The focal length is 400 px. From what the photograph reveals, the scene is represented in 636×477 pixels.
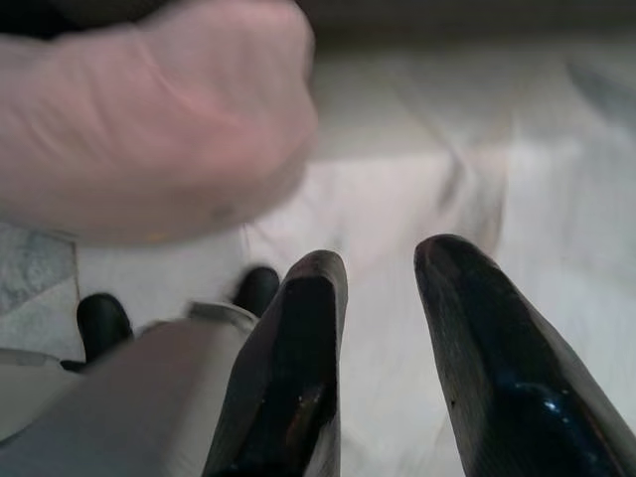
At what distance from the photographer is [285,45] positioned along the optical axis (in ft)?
1.16

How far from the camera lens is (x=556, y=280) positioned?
666 mm

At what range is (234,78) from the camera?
34.4 centimetres

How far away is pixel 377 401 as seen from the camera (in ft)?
2.00

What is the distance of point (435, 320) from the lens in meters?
0.08

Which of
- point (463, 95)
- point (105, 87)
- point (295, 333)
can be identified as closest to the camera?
point (295, 333)

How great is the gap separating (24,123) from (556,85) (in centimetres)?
84.5

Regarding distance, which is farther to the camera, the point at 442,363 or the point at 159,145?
the point at 159,145

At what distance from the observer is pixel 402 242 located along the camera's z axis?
25.42 inches

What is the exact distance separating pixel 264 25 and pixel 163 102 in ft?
0.35

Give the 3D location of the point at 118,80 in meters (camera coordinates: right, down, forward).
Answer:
(-0.160, -0.121, 0.322)

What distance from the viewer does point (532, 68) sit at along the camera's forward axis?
76.7 centimetres

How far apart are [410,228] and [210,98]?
400 millimetres

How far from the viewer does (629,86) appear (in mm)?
785

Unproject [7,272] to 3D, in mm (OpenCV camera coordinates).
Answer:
(-460, 63, 589)

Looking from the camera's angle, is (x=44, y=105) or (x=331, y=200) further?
(x=331, y=200)

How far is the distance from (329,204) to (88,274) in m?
0.38

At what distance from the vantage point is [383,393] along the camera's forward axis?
0.61m

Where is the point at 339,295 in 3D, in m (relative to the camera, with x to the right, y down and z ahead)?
(0.004, 0.012, 0.072)

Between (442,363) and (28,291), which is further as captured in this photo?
(28,291)

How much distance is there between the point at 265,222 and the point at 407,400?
35.5 cm

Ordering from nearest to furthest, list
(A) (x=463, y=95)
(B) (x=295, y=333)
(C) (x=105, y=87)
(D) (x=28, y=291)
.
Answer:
1. (B) (x=295, y=333)
2. (C) (x=105, y=87)
3. (D) (x=28, y=291)
4. (A) (x=463, y=95)

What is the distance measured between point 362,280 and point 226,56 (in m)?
0.41
